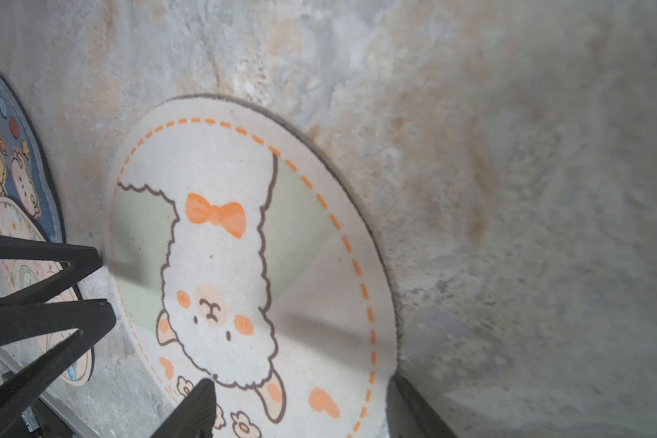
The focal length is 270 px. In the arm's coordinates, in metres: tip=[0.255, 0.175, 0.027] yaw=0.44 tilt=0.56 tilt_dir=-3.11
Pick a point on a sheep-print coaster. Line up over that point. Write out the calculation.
Sheep-print coaster: pixel (252, 294)
Where the gripper would land: (322, 359)
Gap right in the picture ≈ -0.034 m
Gap up in the picture ≈ 0.018 m
Picture right, in the arm's axes = (cos(yaw), sin(yaw)) = (cos(0.44), sin(0.44)) = (0.905, 0.426)
Picture up, in the arm's axes = (-sin(yaw), cos(yaw)) = (-0.426, 0.905)
Move = gap right × picture right + gap up × picture up = -0.034 × (0.905, 0.426) + 0.018 × (-0.426, 0.905) = (-0.038, 0.002) m
New position = tip + move = (0.255, 0.175) + (-0.038, 0.002) = (0.217, 0.177) m
Length of the move = √((-0.038)² + 0.002²) = 0.038 m
Lined up before the move (within 0.02 m)? 0.038 ≥ 0.02, so no
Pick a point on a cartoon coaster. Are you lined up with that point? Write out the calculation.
Cartoon coaster: pixel (2, 154)
Where the gripper would land: (322, 359)
Gap right in the picture ≈ -0.295 m
Gap up in the picture ≈ 0.075 m
Picture right, in the arm's axes = (cos(yaw), sin(yaw)) = (cos(0.44), sin(0.44)) = (0.905, 0.426)
Picture up, in the arm's axes = (-sin(yaw), cos(yaw)) = (-0.426, 0.905)
Move = gap right × picture right + gap up × picture up = -0.295 × (0.905, 0.426) + 0.075 × (-0.426, 0.905) = (-0.299, -0.058) m
New position = tip + move = (0.255, 0.175) + (-0.299, -0.058) = (-0.044, 0.117) m
Length of the move = √((-0.299)² + (-0.058)²) = 0.305 m
Lined up (within 0.02 m)? 0.305 ≥ 0.02, so no
